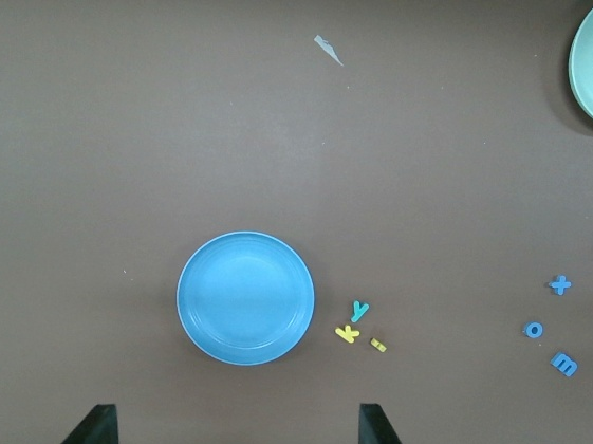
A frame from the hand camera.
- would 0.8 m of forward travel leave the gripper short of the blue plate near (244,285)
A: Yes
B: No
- B
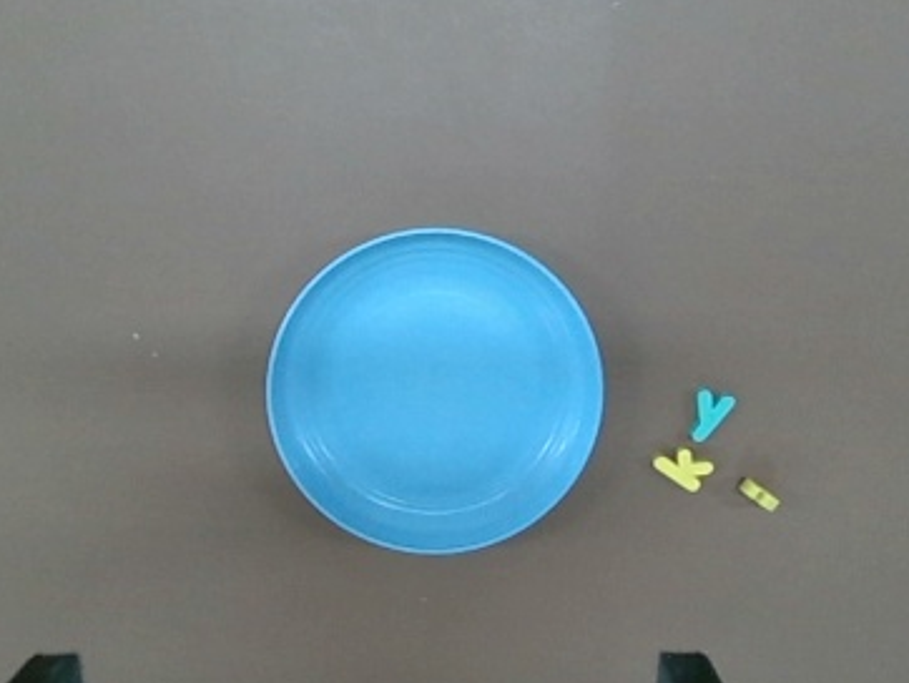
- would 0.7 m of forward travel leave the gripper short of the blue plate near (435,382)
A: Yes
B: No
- B
